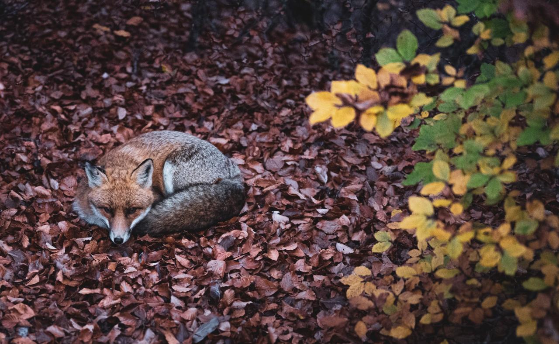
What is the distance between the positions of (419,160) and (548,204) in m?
1.51

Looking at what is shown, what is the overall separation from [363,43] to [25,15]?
6843mm

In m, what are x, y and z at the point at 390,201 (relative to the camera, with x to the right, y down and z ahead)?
(1.34, 0.36, 4.74)

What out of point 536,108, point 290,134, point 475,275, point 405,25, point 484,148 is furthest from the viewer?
point 405,25

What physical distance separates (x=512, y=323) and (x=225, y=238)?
106 inches

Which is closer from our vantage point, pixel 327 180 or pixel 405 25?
pixel 327 180

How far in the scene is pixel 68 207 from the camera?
460 cm

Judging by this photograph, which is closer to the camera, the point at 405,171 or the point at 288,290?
the point at 288,290

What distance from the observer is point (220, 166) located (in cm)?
482

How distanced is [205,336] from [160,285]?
2.45 ft

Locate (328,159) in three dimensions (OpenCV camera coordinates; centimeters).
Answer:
(68, -17, 551)

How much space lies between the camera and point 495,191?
1.91 metres

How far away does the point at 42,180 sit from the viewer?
4.87m

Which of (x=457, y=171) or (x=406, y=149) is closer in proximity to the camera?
(x=457, y=171)

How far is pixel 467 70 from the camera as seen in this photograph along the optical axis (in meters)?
7.01

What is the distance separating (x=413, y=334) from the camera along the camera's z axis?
2.89 m

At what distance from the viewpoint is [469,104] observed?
2.00 metres

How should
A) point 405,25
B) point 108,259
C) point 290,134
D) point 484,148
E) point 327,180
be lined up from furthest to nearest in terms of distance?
point 405,25 → point 290,134 → point 327,180 → point 108,259 → point 484,148

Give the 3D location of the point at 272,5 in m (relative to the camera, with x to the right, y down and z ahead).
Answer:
(-0.15, -3.79, 8.92)

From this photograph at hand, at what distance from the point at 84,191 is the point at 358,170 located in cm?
340

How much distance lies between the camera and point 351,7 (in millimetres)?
6855

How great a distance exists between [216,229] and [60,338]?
5.80ft

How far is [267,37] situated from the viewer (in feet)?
27.4
